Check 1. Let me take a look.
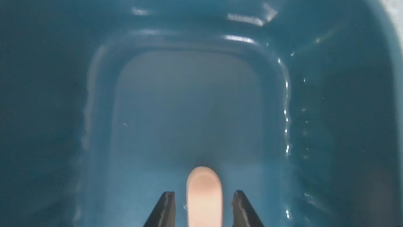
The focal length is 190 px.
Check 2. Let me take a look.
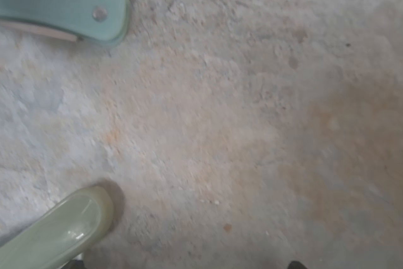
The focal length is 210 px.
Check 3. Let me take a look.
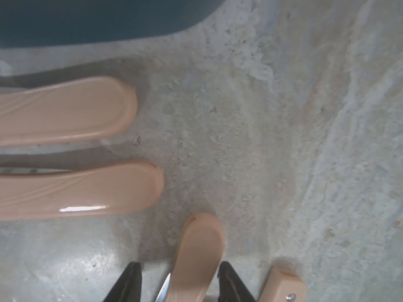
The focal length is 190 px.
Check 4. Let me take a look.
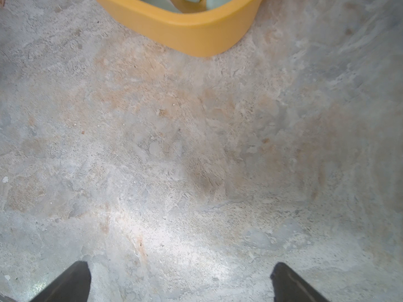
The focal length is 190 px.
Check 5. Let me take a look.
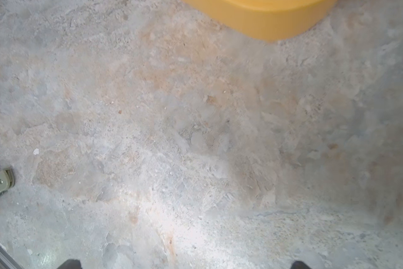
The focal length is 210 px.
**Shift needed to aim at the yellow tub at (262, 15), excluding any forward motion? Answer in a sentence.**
It needs 0.039 meters to the right and 0.095 meters up.

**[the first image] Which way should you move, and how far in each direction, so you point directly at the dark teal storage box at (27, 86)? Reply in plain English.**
0.080 meters to the left and 0.051 meters up, then it's aligned.

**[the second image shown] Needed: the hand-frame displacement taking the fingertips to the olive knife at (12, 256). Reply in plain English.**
0.079 meters to the left, 0.002 meters up and 0.003 meters forward, gripper frame.

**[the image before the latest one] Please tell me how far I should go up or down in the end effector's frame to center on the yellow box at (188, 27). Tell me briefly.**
0.103 meters up relative to the gripper axis.

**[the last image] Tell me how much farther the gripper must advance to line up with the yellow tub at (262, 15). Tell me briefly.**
0.060 meters in the pointing direction.

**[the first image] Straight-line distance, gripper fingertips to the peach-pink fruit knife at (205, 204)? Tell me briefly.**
Estimated at 0.024 meters.

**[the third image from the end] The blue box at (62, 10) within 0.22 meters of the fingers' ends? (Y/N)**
Y

